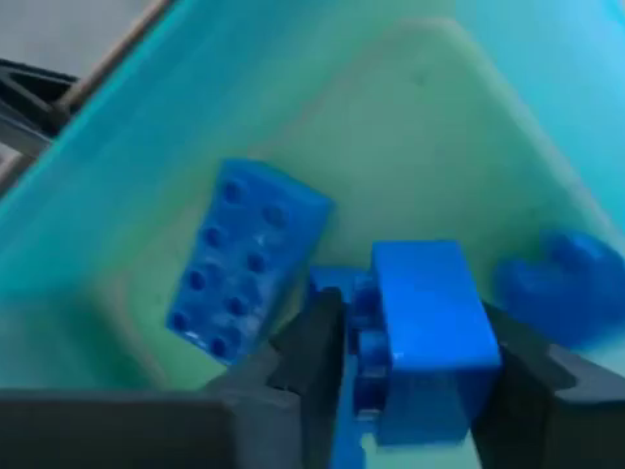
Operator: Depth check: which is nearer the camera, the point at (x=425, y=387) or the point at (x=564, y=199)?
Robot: the point at (x=425, y=387)
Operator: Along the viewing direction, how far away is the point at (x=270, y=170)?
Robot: 0.141 m
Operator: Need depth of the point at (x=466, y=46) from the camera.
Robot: 0.129 m
